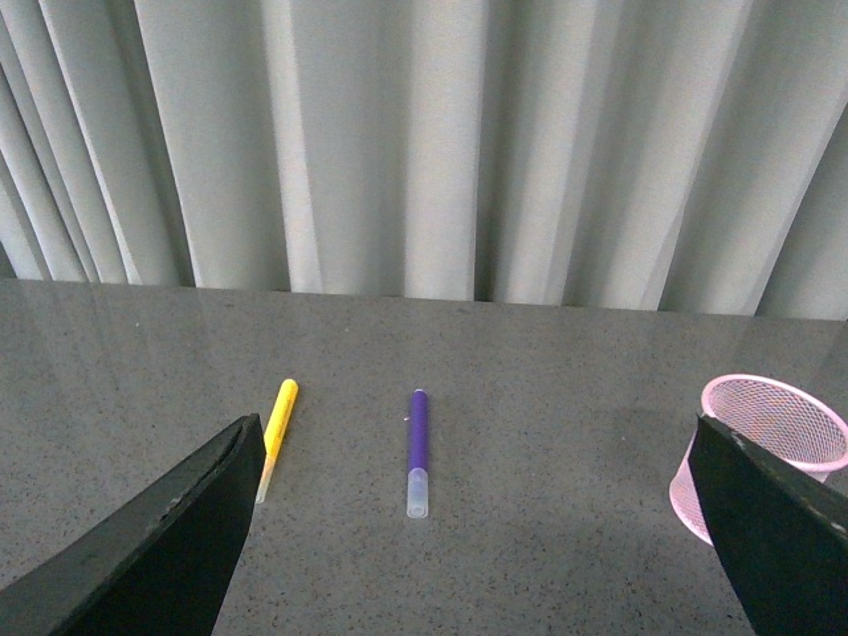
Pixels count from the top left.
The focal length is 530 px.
**Question:** In terms of the image's left and right, which way does the cup @ x=769, y=414 go to reach the purple pen @ x=418, y=448?
**Answer:** left

**Question:** Is it true that advancing the gripper 0.44 meters would make its fingertips overshoot the purple pen @ x=418, y=448? Yes or no?
**Answer:** yes

**Question:** Does a forward move of 0.52 meters take the gripper's fingertips past the cup @ x=769, y=414? Yes or no?
**Answer:** yes

